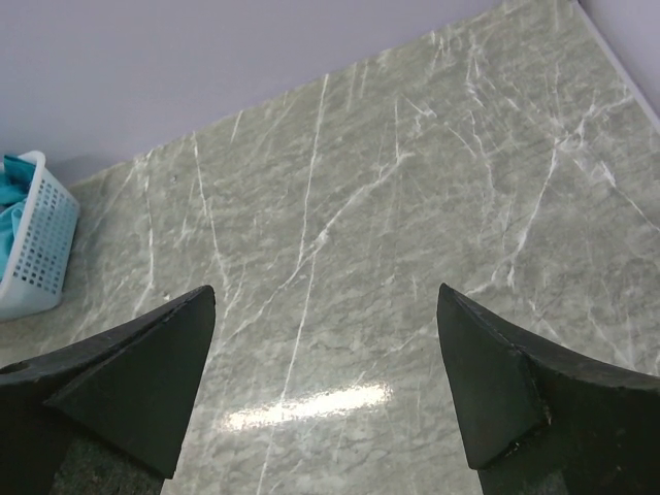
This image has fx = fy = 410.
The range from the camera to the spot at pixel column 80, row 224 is 680 millimeters.
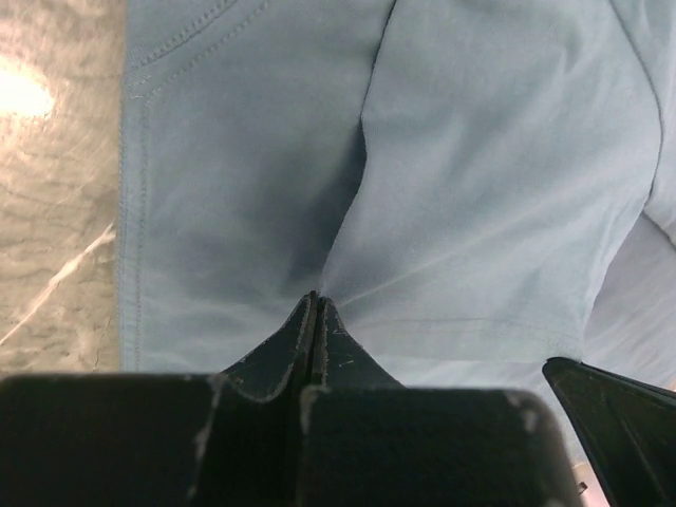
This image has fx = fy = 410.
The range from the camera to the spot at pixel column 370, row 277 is 201 millimeters.
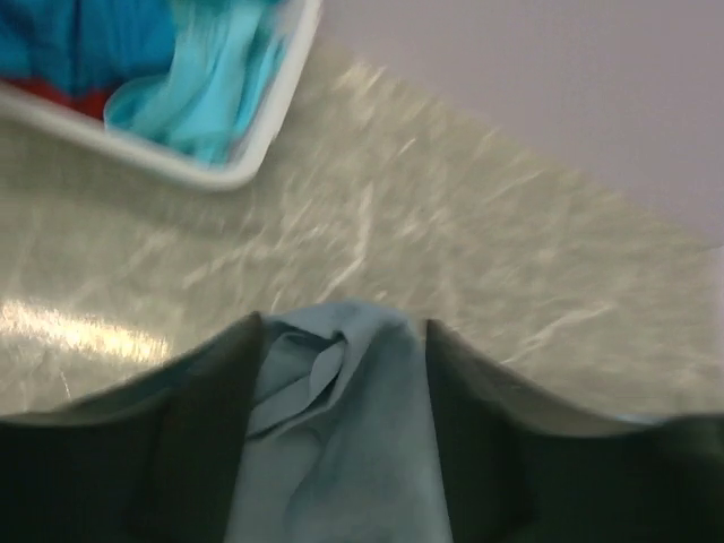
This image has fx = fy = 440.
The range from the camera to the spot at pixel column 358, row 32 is 517 millimeters.
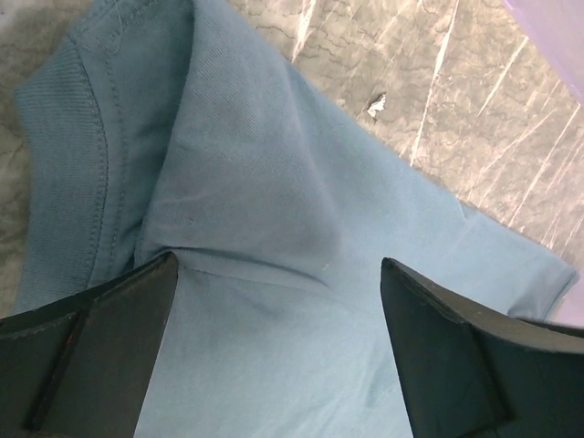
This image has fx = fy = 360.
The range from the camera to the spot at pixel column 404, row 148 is 217 millimeters.
